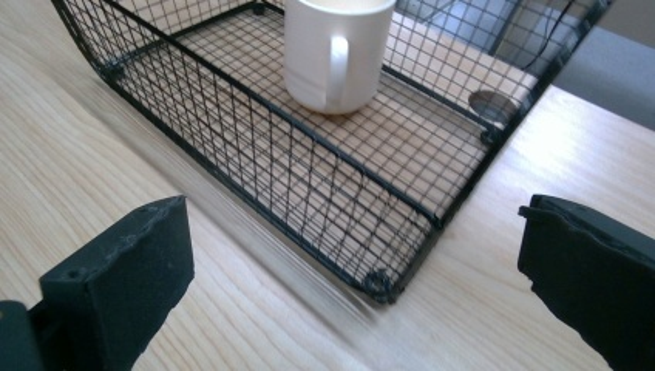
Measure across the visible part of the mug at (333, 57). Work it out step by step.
Actual size ≈ 7.4 cm
Edge pixels: (285, 57), (382, 57)
Apparent size = 382 - 285 = 97 px
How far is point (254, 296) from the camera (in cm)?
20.2
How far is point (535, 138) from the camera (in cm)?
30.6
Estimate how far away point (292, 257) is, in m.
0.219
